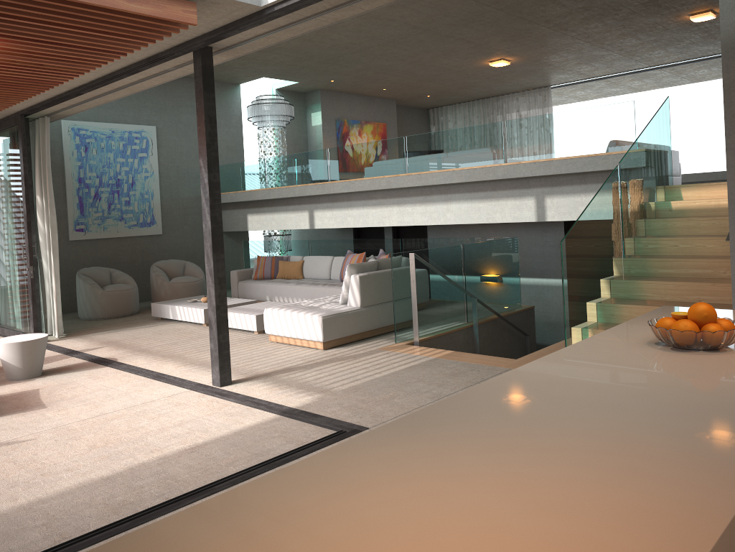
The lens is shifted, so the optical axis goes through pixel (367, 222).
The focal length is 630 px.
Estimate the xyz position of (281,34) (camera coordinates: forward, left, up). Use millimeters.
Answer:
(5248, 710, 1558)

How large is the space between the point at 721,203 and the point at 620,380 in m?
5.36

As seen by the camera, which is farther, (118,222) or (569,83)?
(569,83)

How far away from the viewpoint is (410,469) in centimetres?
133

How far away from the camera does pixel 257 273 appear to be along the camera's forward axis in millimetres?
10651

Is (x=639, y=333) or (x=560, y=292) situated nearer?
(x=639, y=333)

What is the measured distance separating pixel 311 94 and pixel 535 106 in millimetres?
5645

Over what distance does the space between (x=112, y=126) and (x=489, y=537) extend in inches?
458

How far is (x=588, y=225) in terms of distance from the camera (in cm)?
560

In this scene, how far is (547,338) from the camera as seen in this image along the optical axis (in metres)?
9.96

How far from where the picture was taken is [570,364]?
2.13 metres

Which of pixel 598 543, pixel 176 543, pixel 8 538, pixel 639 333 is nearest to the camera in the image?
pixel 598 543

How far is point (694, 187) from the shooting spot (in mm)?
6873

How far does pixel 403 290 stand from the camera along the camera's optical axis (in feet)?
23.0

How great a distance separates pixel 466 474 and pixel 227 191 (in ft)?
38.6

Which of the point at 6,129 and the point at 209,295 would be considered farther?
the point at 6,129

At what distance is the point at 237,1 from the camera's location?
174 inches

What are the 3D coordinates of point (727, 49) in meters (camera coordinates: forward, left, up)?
(4.05, -2.30, 1.10)

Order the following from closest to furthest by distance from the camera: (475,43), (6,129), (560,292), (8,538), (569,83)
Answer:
(8,538)
(6,129)
(560,292)
(475,43)
(569,83)

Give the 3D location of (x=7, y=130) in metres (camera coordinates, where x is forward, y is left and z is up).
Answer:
(8.38, 4.76, 1.22)

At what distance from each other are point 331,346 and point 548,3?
586cm

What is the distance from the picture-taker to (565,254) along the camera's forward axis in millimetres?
5273

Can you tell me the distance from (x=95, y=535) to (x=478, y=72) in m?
12.2
